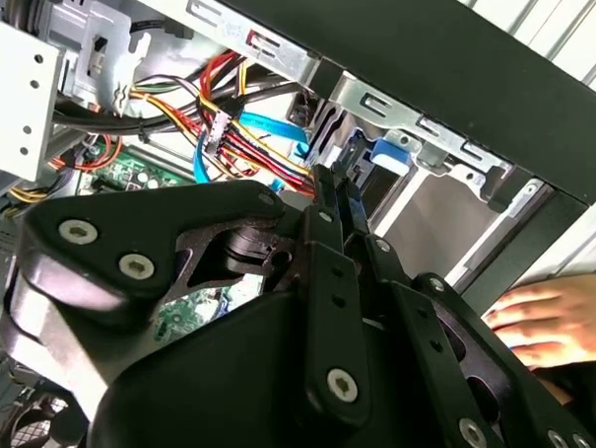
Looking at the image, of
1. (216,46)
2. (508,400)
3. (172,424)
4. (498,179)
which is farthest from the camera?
(216,46)

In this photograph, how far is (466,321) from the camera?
10.8cm

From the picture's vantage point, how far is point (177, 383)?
0.199 feet

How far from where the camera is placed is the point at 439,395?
0.234ft

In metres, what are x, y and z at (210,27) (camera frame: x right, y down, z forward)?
(-0.030, -0.068, 0.134)

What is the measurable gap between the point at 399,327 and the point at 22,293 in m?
0.077

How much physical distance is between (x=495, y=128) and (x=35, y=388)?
0.423 meters

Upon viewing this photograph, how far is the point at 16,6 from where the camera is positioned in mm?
150

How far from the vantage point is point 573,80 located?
139 millimetres

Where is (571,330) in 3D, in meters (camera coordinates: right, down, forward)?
(0.271, 0.105, 0.379)

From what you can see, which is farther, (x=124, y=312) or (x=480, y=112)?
(x=480, y=112)

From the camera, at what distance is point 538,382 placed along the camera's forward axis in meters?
0.095

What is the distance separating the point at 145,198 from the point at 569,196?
0.549 ft

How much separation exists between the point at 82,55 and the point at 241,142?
153 mm

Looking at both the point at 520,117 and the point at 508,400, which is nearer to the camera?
the point at 508,400

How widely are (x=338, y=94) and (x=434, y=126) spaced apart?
0.041 m

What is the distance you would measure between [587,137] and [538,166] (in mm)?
20

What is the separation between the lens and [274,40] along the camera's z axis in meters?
0.136

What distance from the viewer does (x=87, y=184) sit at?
0.321 m

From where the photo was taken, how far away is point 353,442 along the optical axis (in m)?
0.064

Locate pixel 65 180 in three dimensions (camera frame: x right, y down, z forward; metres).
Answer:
(-0.191, -0.036, 0.319)

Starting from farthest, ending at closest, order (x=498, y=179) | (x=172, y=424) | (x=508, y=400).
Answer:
(x=498, y=179) > (x=508, y=400) > (x=172, y=424)

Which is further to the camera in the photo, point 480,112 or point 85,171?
point 85,171
